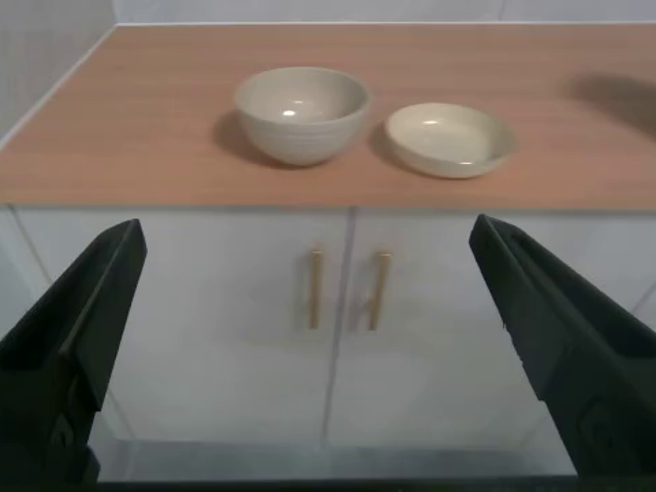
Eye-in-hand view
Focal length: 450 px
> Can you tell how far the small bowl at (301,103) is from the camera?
53.3 centimetres
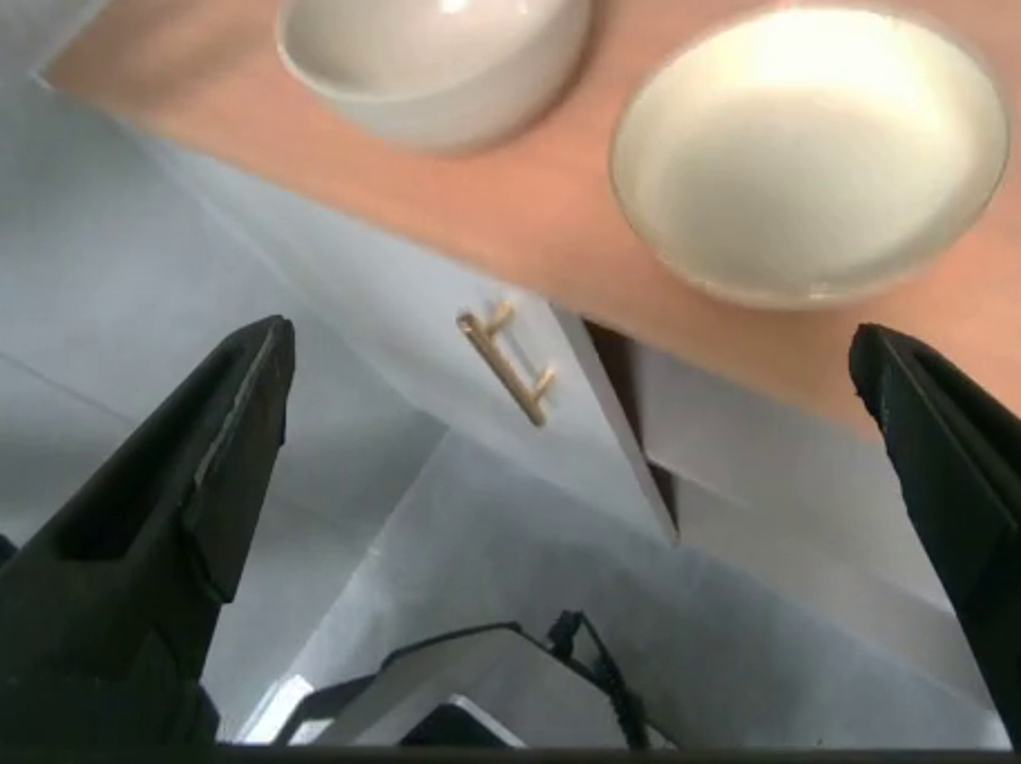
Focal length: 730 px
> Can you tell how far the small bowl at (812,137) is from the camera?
32.4 centimetres
